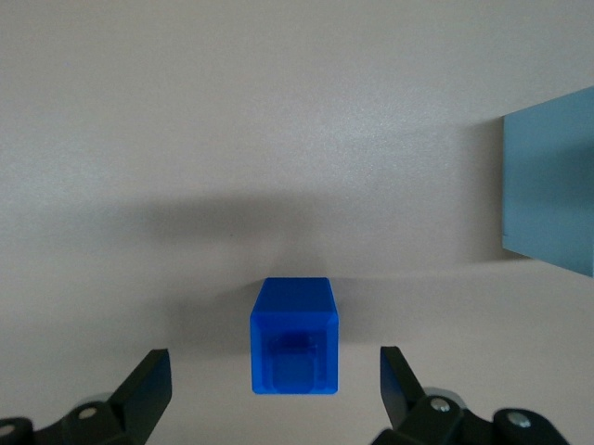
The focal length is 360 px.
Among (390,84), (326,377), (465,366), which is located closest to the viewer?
(326,377)

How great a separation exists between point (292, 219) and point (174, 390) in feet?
0.501

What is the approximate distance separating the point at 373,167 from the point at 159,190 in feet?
0.477

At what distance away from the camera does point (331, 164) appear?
0.786ft

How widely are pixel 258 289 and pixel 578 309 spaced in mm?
226

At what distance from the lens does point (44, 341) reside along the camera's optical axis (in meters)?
0.254

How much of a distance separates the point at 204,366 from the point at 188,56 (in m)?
0.214

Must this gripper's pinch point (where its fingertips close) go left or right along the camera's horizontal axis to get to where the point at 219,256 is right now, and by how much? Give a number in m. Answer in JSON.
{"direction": "left", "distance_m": 0.047}

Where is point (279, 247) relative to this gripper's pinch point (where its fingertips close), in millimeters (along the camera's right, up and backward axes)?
(-5, 36, -91)

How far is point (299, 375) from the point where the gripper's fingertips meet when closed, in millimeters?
34

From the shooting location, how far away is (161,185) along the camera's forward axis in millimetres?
242

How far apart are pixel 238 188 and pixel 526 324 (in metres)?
0.224

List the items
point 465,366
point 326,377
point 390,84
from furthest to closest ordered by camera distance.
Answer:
point 465,366, point 390,84, point 326,377

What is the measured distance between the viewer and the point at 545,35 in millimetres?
229

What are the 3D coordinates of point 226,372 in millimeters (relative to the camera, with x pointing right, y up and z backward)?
(-53, -108, -257)

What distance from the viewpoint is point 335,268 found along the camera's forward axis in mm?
248

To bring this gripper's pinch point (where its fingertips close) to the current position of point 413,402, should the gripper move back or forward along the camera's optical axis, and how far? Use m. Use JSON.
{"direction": "back", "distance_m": 0.053}

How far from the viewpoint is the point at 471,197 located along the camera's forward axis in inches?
9.49

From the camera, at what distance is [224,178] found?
241 mm

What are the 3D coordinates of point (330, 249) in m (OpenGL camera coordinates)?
(0.020, -0.018, -0.246)

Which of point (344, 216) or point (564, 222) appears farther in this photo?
point (344, 216)

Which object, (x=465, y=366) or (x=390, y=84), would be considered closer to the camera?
(x=390, y=84)

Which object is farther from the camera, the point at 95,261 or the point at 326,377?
the point at 95,261

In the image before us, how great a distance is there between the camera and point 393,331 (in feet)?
0.830

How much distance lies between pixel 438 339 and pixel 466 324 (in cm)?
2.2

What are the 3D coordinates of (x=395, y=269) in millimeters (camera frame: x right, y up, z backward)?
(66, -32, -248)

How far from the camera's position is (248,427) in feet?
0.857
